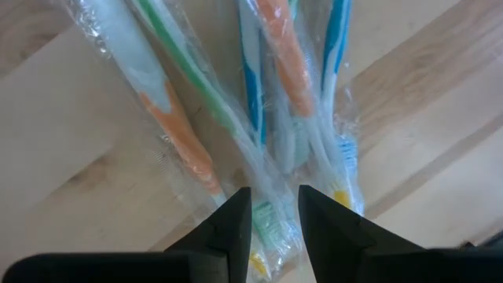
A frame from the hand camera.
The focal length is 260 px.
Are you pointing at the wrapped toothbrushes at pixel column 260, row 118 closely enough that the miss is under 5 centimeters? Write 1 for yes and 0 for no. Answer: 1
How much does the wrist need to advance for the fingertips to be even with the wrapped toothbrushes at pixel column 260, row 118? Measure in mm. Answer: 13
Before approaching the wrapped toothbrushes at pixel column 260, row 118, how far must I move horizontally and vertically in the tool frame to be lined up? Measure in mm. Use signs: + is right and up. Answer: -7, 28
